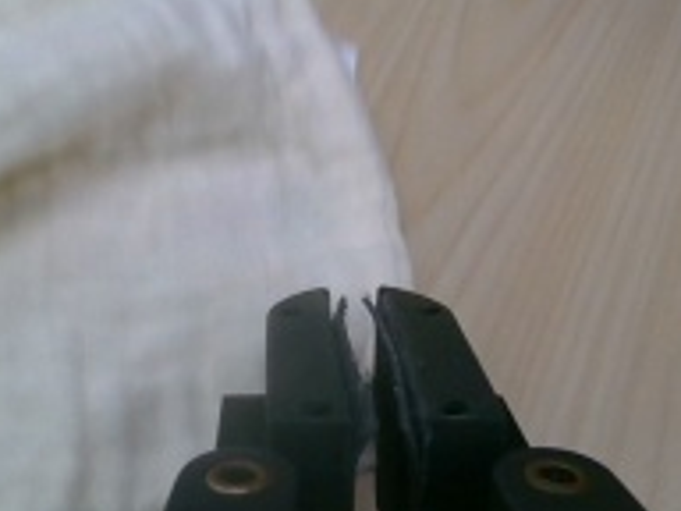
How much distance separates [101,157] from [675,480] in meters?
0.10

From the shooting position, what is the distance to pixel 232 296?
0.344ft

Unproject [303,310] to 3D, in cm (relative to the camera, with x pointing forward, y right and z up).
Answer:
(9.6, -0.5, -0.7)

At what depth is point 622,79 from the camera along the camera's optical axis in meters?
0.18

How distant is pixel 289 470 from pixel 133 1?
8.4cm

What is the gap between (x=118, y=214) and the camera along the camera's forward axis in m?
0.11

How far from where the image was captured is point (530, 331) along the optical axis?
0.14 meters

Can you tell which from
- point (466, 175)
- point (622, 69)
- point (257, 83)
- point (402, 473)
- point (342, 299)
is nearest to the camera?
point (402, 473)

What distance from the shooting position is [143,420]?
92 mm

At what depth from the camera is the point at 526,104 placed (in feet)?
0.55

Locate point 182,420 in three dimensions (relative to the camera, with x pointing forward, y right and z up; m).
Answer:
(0.093, -0.020, -0.021)

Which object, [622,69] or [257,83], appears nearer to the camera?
[257,83]

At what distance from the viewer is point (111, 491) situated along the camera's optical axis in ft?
0.30

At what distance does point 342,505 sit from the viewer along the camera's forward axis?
74mm

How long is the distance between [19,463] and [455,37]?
127mm

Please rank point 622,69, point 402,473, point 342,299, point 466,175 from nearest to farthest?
point 402,473, point 342,299, point 466,175, point 622,69

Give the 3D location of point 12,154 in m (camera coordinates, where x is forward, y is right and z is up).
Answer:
(0.099, -0.043, 0.013)

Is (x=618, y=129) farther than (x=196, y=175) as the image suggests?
Yes

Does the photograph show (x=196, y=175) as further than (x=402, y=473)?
Yes

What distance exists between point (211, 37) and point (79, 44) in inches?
0.87

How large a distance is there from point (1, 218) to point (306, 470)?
0.182 ft

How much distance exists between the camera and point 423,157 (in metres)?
0.15

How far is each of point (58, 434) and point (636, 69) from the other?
0.15 meters
